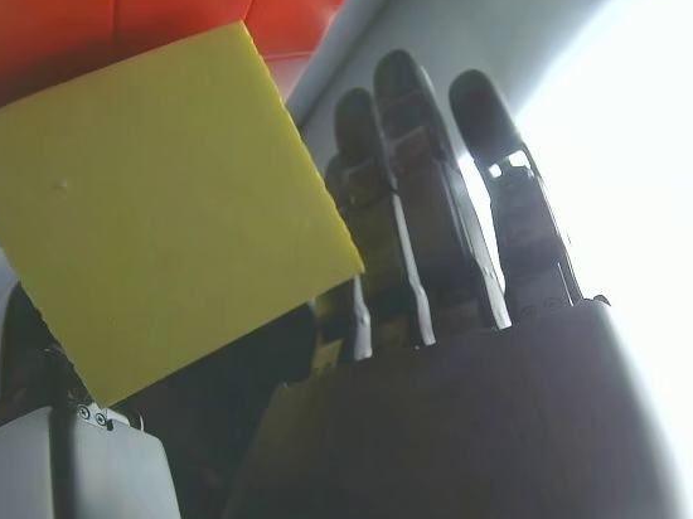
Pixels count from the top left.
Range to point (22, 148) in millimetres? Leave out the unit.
86

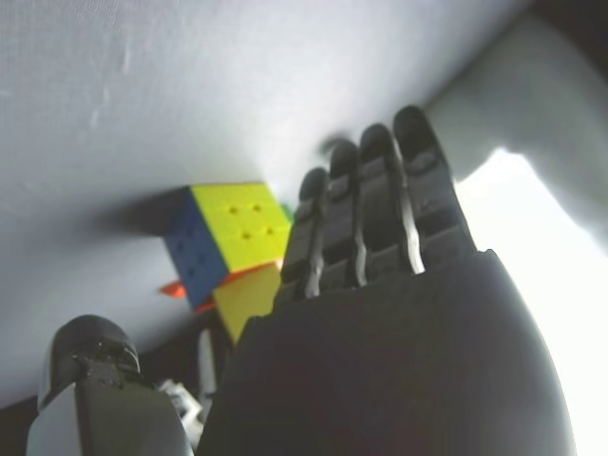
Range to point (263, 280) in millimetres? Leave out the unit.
279

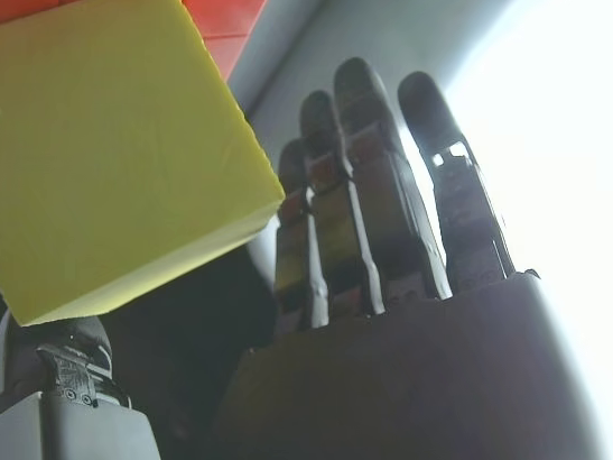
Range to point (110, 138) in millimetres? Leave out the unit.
88

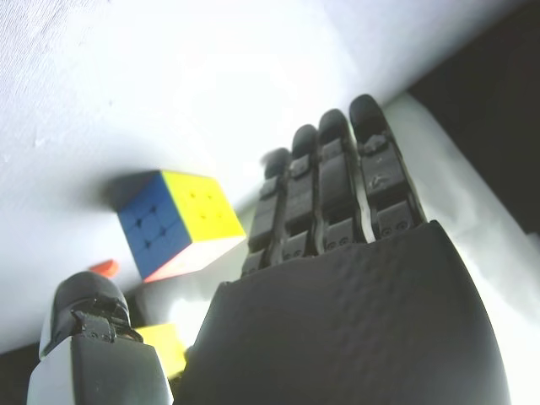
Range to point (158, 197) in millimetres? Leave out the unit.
289

